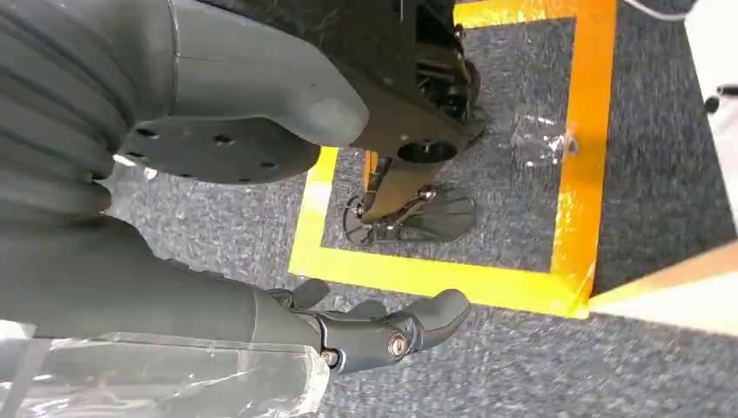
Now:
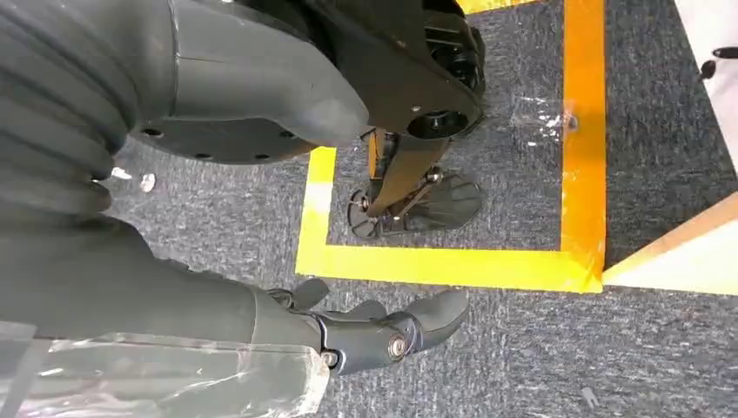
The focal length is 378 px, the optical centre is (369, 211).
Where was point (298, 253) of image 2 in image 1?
[293, 253]
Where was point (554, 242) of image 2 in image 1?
[545, 264]
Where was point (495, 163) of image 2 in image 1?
[493, 180]
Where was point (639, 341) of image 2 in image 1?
[619, 370]
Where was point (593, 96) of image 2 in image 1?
[595, 120]
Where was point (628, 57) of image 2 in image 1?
[635, 83]
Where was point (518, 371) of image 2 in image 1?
[497, 389]
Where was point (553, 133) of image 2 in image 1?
[552, 155]
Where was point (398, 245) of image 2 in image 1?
[390, 253]
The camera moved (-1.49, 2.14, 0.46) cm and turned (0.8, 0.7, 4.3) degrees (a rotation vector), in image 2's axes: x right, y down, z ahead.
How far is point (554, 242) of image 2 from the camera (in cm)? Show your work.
Same point in image 1: (545, 264)
Lens distortion: small
Corrected for the turn = (545, 264) rotated by (-0.8, -0.7, -4.3) degrees = (543, 256)
Parallax in y = 256 − 242 = 14 px
Pixels from centre = 256 − 211 = 45 px
Depth = (focal length × move down − pixels from centre × move ahead) / parallax = (378 × 2.14 − 45 × 0.46) / 14 = (808.92 − 20.7) / 14 = 788.22 / 14 = 56.3 cm
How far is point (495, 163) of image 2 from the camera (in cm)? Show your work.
Same point in image 1: (493, 180)
Lens distortion: small
Corrected for the turn = (493, 180) rotated by (-0.8, -0.7, -4.3) degrees = (485, 176)
Parallax in y = 176 − 163 = 13 px
Pixels from centre = 176 − 211 = -35 px
Depth = (focal length × move down − pixels from centre × move ahead) / parallax = (378 × 2.14 − (-35) × 0.46) / 13 = (808.92 − (-16.1)) / 13 = 825.02 / 13 = 63.5 cm
